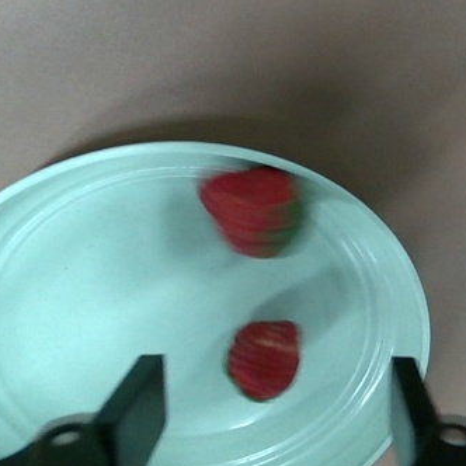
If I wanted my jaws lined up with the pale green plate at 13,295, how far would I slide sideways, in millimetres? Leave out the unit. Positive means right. -104
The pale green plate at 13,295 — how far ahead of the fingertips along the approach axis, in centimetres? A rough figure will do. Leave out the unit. 4
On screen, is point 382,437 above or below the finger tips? below
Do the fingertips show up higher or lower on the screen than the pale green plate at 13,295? lower
